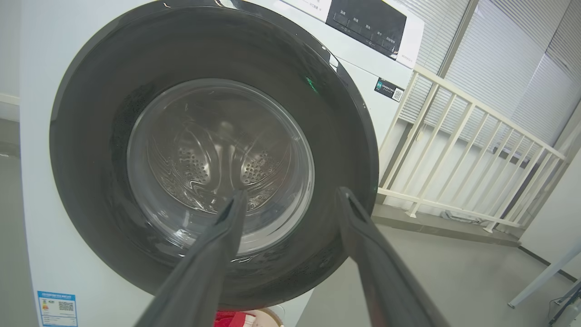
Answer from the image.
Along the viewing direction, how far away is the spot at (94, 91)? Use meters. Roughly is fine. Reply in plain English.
The spot at (94, 91) lies at roughly 0.29 meters from the camera.
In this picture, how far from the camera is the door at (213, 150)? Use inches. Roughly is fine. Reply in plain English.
The door at (213, 150) has a depth from the camera of 17 inches.
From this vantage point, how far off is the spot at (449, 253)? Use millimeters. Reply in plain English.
The camera is separated from the spot at (449, 253) by 1627 millimeters.
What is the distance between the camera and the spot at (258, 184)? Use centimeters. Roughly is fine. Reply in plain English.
Measured from the camera, the spot at (258, 184) is 46 centimeters away.
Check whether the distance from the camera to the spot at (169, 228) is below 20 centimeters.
no
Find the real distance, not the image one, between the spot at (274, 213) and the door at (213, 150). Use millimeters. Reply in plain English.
distance from the spot at (274, 213) to the door at (213, 150) is roughly 175 millimeters
